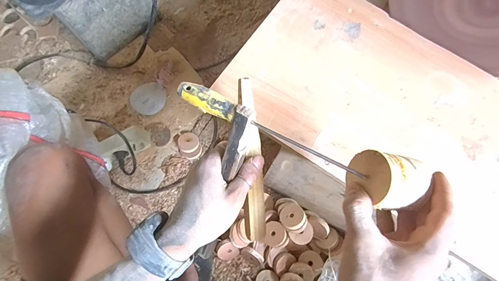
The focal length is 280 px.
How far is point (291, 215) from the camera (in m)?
0.582
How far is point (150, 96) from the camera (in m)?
0.751
